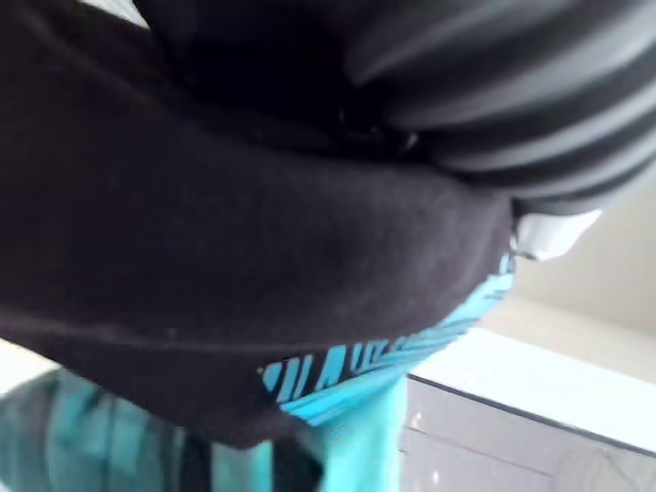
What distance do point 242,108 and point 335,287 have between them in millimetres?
42

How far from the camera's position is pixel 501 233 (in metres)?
0.078

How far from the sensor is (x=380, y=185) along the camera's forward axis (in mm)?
61

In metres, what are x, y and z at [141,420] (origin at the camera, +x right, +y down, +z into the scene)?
(-0.084, 0.072, 0.135)

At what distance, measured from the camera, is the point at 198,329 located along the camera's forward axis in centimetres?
6.0

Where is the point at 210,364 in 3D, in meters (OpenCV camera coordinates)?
(-0.028, 0.024, 0.068)

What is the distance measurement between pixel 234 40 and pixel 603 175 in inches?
2.92

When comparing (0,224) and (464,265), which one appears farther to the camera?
(464,265)

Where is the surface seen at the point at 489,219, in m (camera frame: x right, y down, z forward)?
(0.036, -0.008, 0.073)

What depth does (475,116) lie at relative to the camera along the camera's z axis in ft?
0.169

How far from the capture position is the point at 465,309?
7.9cm

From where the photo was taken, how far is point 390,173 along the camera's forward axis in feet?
0.203

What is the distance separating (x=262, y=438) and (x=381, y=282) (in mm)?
52

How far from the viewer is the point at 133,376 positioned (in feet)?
0.225

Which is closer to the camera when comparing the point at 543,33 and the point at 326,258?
the point at 543,33

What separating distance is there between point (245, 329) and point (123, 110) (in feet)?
0.147

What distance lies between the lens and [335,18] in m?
0.051

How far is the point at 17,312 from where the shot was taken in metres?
0.054

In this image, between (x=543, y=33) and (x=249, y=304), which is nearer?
(x=543, y=33)
